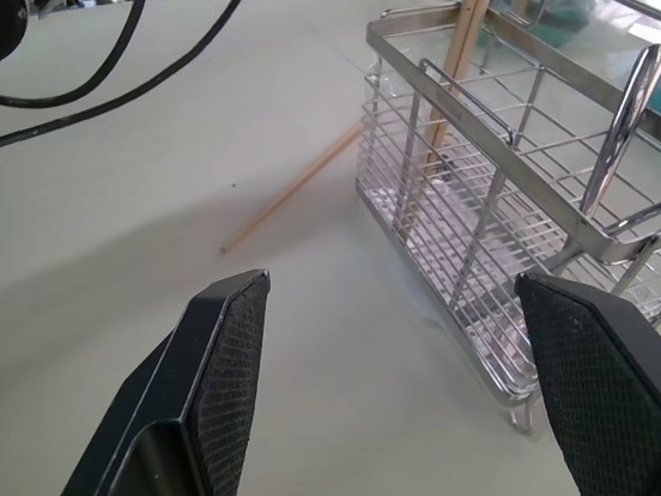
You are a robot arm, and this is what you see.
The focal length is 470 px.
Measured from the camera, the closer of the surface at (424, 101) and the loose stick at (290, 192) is the surface at (424, 101).
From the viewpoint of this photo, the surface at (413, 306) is 31.2 cm away.
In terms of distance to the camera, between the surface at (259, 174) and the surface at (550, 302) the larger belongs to the surface at (259, 174).
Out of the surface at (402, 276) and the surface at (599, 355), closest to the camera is the surface at (599, 355).
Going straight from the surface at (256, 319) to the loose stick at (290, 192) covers 30.0 cm.
